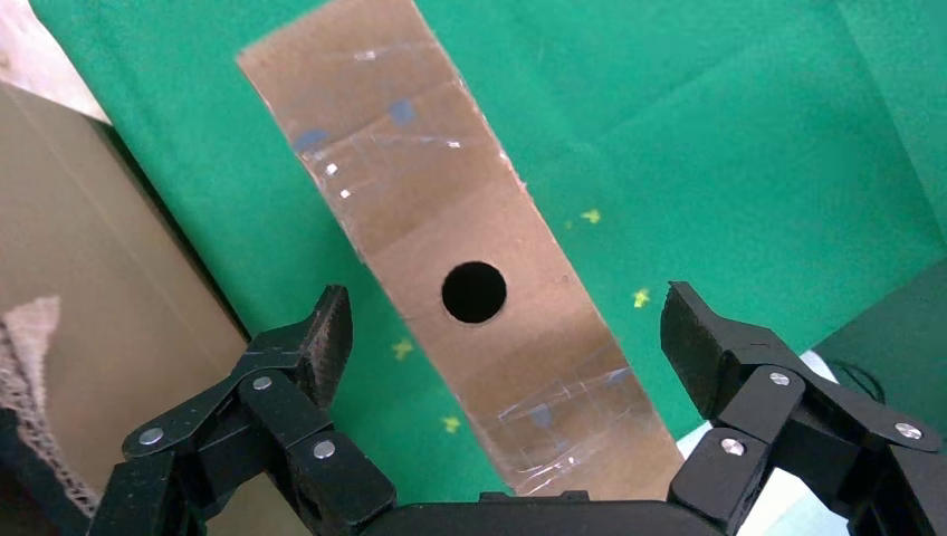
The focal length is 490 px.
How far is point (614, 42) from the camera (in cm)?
39.6
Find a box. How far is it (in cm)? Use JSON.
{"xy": [424, 189], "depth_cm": 14.0}
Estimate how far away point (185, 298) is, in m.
0.323
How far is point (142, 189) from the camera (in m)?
0.359
